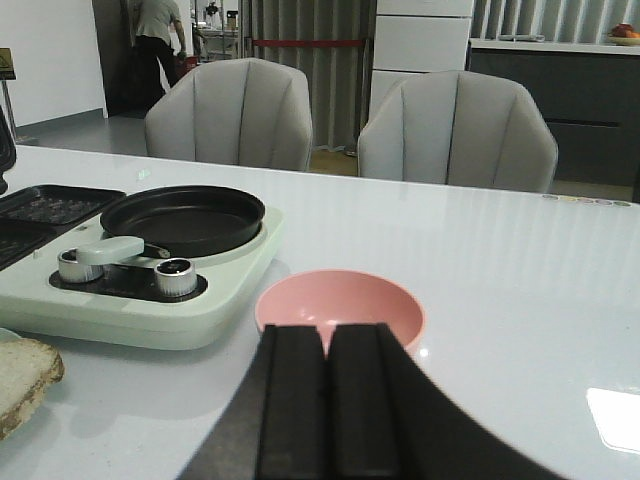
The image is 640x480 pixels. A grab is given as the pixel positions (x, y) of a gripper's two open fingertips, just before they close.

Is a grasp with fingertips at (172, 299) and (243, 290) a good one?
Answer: No

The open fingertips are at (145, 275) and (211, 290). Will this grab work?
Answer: Yes

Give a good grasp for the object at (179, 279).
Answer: [[141, 287], [210, 279]]

